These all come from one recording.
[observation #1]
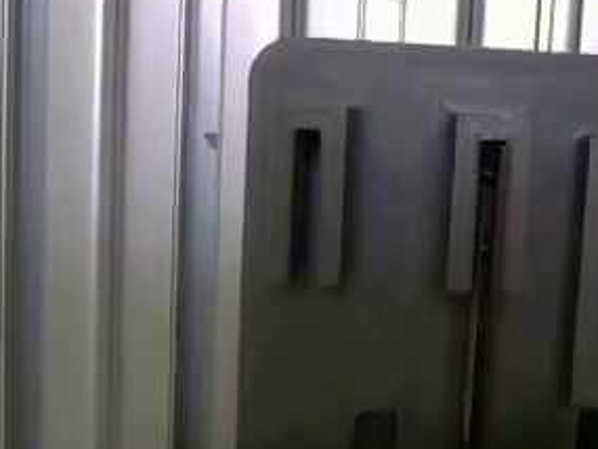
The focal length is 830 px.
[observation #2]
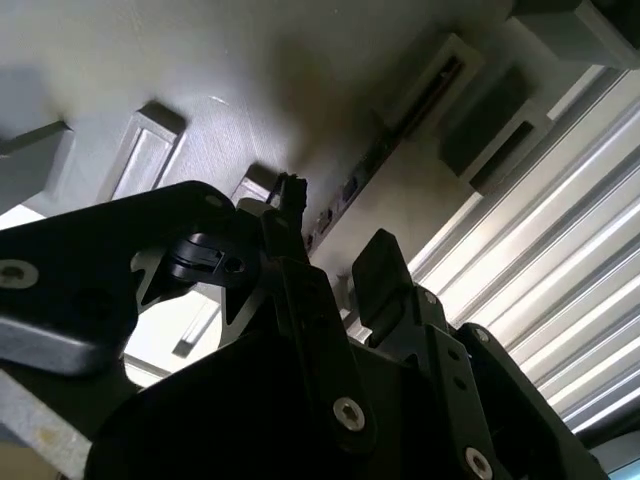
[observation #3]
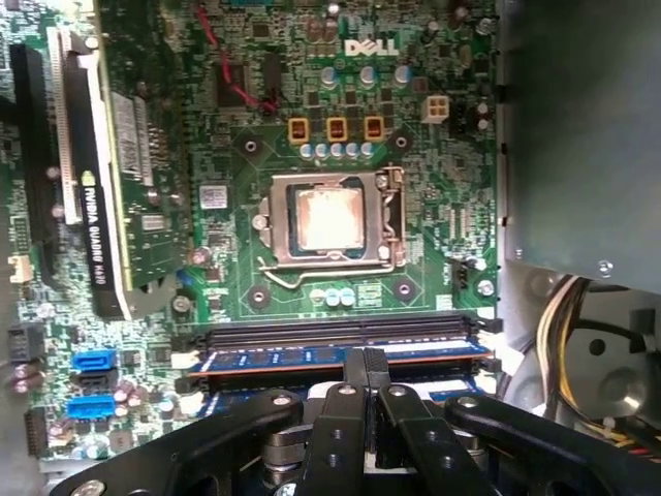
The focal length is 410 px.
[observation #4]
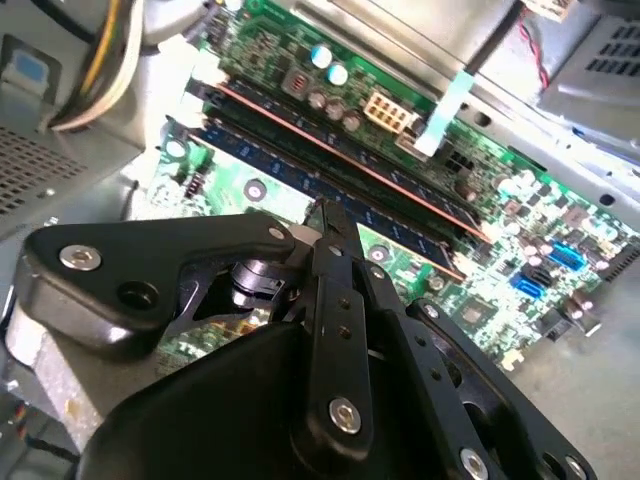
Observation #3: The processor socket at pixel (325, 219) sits 20.2 cm from the camera.
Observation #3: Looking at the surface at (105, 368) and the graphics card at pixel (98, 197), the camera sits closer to the graphics card at pixel (98, 197).
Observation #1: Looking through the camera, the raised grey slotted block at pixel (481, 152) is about 15.9 cm away.
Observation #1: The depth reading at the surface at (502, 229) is 15.9 cm.
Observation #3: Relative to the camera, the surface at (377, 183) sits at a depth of 20.5 cm.
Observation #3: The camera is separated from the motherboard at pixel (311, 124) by 20.1 cm.
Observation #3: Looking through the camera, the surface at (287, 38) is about 19.8 cm away.
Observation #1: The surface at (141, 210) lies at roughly 19.6 cm from the camera.
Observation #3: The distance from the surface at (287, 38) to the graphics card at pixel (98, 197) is 12.2 cm.
